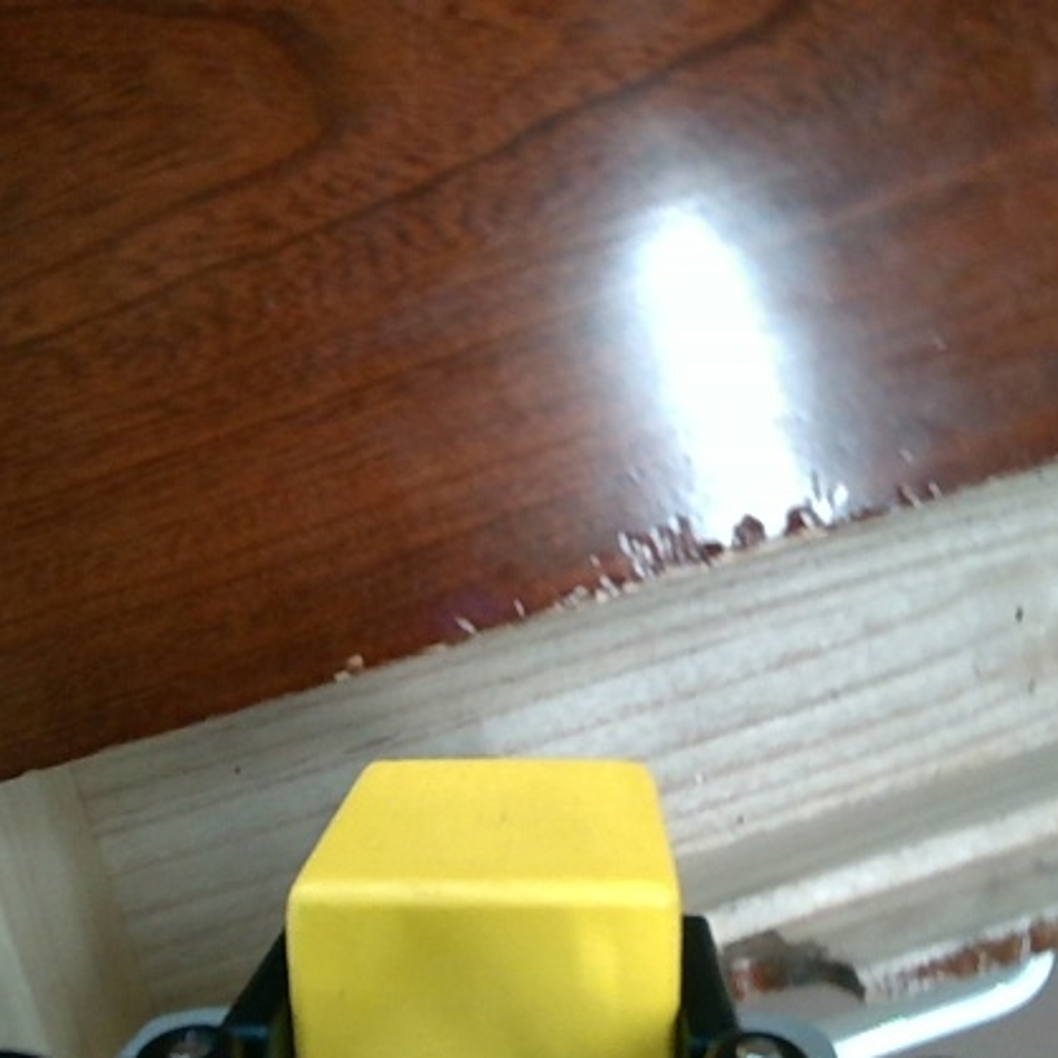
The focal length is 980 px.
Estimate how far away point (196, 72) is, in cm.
17.7
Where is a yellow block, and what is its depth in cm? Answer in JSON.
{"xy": [489, 909], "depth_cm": 12.2}
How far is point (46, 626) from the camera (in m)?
0.176
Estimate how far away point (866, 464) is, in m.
0.184
